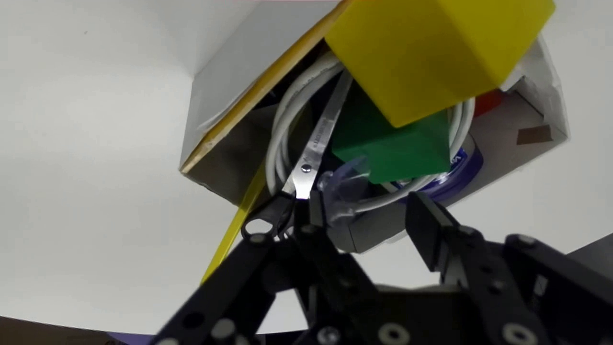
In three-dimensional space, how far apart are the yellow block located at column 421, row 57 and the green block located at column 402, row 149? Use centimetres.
approx 7.1 centimetres
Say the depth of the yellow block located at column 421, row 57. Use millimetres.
Somewhere near 107 millimetres.
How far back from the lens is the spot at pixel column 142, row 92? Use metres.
Its depth is about 0.254 metres.
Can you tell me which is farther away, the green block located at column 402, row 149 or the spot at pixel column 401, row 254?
The farther one is the spot at pixel column 401, row 254.
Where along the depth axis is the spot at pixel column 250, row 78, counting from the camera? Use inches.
Roughly 6.3 inches.
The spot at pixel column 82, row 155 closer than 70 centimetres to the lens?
yep
